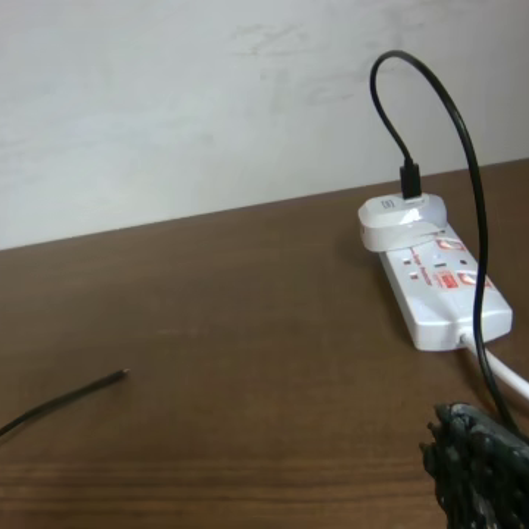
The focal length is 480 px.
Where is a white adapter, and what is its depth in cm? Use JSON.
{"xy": [400, 222], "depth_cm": 39.4}
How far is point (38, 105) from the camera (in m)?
0.588
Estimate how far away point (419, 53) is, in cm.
51.4
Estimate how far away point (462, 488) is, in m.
0.085
